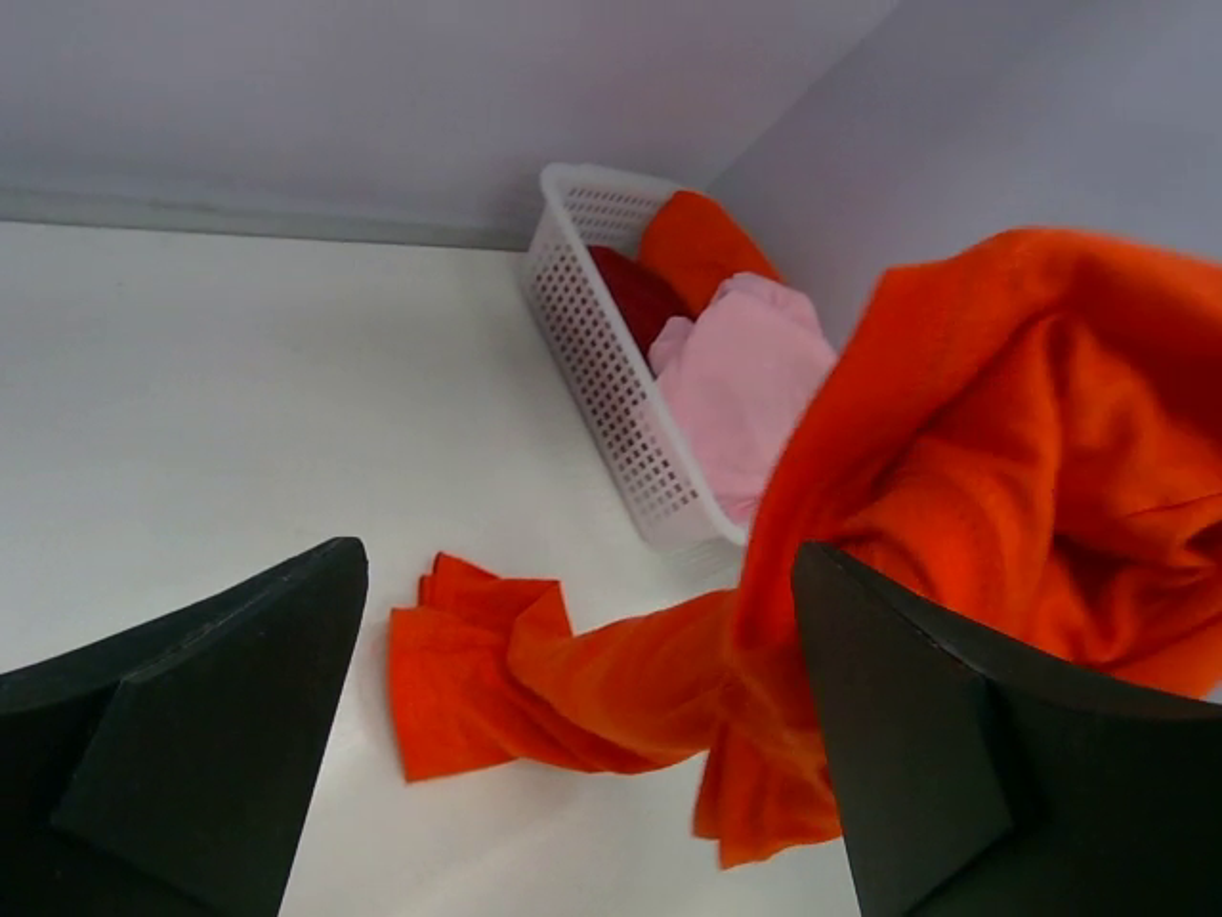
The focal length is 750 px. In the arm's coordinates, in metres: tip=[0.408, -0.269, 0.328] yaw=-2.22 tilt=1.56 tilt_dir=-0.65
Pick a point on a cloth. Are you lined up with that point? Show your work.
Cloth: pixel (1007, 444)
Spot straight below the gripper: (175, 833)
Gap right in the image ≈ 0.062 m
Gap up in the image ≈ 0.019 m
Image right, in the arm's axes = (cos(yaw), sin(yaw)) = (cos(-2.22), sin(-2.22)) = (-0.605, -0.797)
Image up, in the arm's axes = (-sin(yaw), cos(yaw)) = (0.797, -0.605)
Move = gap right × image right + gap up × image up = 0.062 × (-0.605, -0.797) + 0.019 × (0.797, -0.605) = (-0.022, -0.061) m
Target = tip + move = (0.408, -0.269) + (-0.022, -0.061) = (0.386, -0.330) m
Length of the move = √((-0.022)² + (-0.061)²) = 0.065 m
Lined up (within 0.02 m)? 0.065 ≥ 0.02, so no
